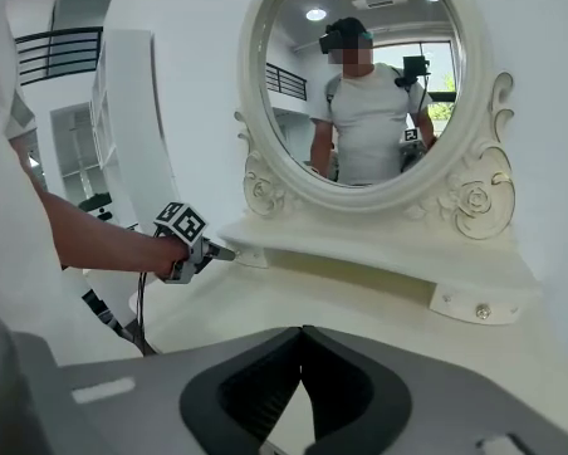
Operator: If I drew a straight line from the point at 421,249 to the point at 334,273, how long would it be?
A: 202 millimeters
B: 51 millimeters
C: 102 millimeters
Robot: A
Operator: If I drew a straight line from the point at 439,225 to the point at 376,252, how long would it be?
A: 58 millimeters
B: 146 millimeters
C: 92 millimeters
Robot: B
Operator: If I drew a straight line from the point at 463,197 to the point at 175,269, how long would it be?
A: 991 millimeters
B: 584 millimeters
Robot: B
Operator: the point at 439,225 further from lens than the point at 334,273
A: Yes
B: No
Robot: B
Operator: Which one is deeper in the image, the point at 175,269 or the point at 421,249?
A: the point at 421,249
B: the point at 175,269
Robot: B
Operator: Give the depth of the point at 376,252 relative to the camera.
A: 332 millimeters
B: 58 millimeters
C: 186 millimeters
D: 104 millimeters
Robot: A
